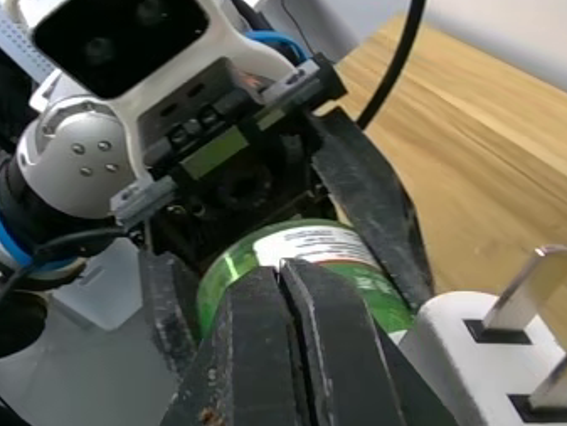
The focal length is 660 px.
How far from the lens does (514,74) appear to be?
548mm

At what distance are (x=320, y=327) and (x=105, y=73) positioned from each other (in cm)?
12.2

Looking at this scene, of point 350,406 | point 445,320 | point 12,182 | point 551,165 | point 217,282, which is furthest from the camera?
point 551,165

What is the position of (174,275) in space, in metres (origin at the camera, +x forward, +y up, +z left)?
(0.170, -0.017, 0.028)

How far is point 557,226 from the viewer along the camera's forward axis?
0.43 meters

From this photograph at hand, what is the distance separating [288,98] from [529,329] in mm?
94

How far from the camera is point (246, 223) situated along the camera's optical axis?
0.19 meters

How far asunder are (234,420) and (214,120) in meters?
0.13

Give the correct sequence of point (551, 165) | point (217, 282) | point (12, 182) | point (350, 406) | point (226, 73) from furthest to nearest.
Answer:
point (551, 165)
point (12, 182)
point (226, 73)
point (217, 282)
point (350, 406)

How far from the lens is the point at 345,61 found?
685 mm

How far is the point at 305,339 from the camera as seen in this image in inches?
2.93

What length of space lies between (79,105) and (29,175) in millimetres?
43

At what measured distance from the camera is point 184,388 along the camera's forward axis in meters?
0.07

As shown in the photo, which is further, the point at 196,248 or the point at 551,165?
the point at 551,165

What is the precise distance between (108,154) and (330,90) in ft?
0.42

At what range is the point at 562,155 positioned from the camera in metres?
0.47

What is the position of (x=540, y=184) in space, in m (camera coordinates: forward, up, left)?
(0.461, 0.019, -0.175)

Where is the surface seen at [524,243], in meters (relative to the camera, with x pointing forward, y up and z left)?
(0.438, -0.020, -0.155)

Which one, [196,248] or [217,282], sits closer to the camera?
[217,282]

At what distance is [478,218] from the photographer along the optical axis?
471mm

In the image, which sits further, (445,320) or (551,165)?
(551,165)

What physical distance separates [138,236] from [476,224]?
0.33 m

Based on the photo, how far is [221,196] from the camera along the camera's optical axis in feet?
0.63
